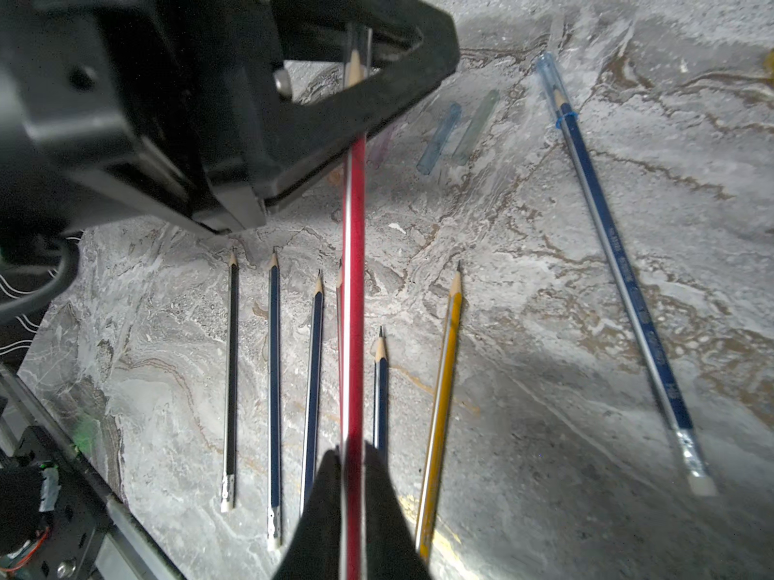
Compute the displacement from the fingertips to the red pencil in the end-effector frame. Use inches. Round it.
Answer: 0 inches to the left, then 2 inches up, then 1 inch forward
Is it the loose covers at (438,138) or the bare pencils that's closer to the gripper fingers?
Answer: the bare pencils
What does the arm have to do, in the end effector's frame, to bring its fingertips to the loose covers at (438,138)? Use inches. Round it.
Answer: 2 inches to the right, then 3 inches up, then 7 inches forward
